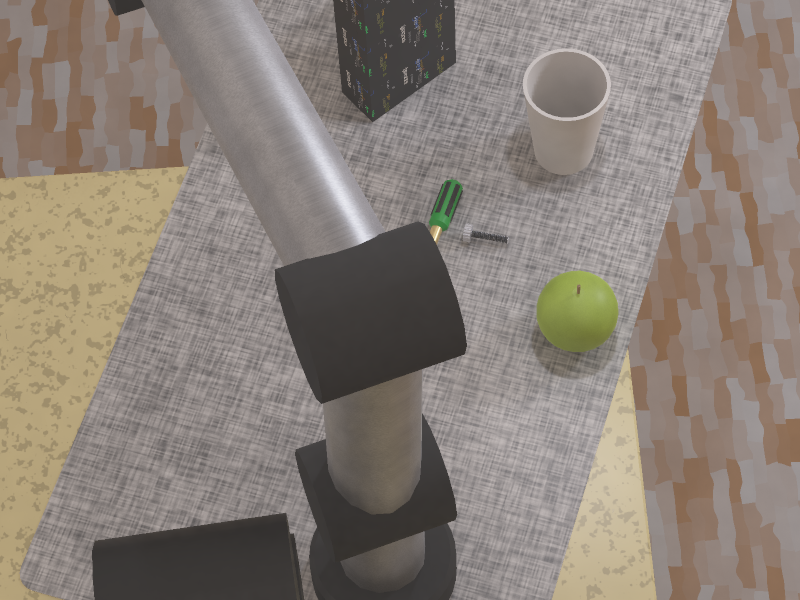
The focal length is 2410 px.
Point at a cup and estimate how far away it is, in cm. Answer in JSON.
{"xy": [565, 97], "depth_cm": 191.0}
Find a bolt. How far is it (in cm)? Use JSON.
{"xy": [481, 235], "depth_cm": 188.3}
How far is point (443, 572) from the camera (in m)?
1.716
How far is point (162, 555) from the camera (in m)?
1.324
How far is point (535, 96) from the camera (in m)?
1.889
